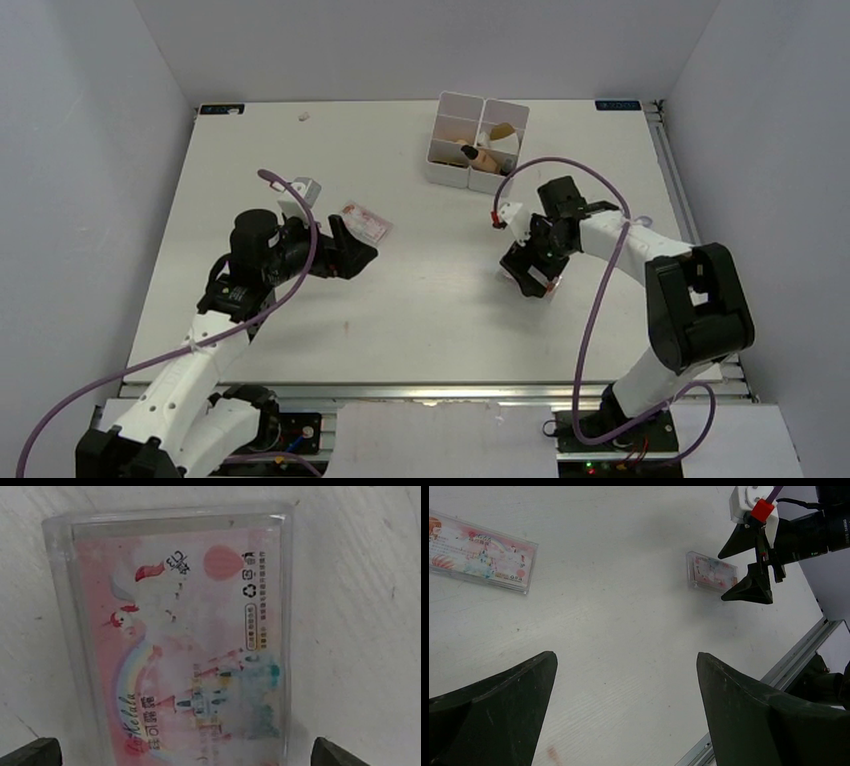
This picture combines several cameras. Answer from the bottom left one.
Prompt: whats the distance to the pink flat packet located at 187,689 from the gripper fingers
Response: Approx. 0.024 metres.

